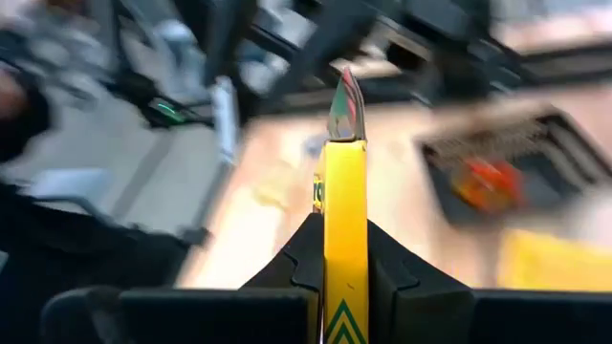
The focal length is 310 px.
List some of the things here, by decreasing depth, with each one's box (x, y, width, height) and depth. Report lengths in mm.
- black tray: [419, 110, 193, 116], 344 mm
- yellow object: [498, 230, 114, 61], 272 mm

